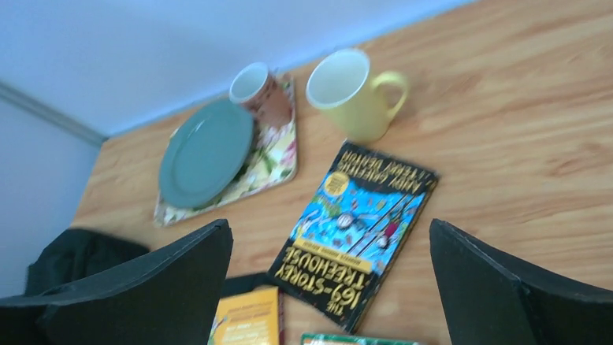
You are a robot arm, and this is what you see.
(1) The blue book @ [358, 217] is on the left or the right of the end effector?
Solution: right
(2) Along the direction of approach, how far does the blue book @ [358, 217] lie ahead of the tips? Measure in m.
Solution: 0.143 m
